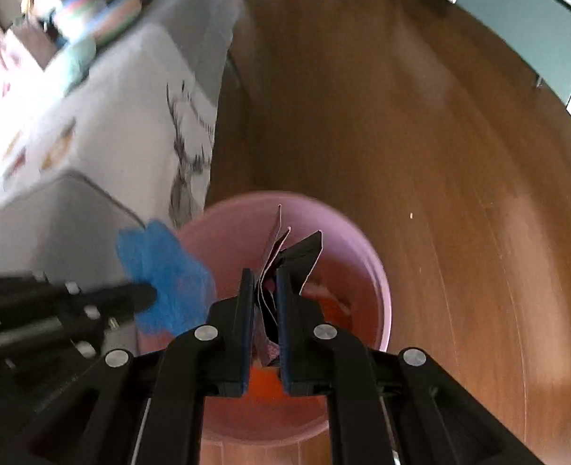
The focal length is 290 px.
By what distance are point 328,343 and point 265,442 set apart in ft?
0.609

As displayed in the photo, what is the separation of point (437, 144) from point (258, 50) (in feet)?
2.602

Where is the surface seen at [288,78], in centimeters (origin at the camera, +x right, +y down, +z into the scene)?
(1.6, -49.1, 83.9)

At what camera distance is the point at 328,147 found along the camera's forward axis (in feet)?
2.190

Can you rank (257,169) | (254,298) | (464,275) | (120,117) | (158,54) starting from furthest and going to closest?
(257,169)
(464,275)
(158,54)
(120,117)
(254,298)

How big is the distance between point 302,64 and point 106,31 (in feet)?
2.230

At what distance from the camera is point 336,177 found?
62.3 centimetres

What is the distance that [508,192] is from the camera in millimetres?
500

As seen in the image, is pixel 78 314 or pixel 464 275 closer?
pixel 78 314

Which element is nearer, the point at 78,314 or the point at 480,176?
the point at 78,314

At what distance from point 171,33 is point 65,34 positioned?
0.868 feet

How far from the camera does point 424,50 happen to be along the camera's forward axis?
30.19 inches

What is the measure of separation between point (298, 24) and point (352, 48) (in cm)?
35.5

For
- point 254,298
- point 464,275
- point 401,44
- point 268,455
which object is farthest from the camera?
point 401,44

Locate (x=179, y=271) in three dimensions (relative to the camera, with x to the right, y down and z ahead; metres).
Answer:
(-0.062, 0.024, 0.164)

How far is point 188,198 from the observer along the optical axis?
38.7 centimetres

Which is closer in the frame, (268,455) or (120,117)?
(120,117)

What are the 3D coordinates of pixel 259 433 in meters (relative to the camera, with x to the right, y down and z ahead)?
(-0.019, 0.176, 0.209)

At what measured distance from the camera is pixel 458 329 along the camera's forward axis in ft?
1.390

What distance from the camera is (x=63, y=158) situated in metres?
0.207

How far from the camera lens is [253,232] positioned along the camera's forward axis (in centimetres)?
32.9

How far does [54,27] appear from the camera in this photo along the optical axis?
385mm

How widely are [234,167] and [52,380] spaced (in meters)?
0.676
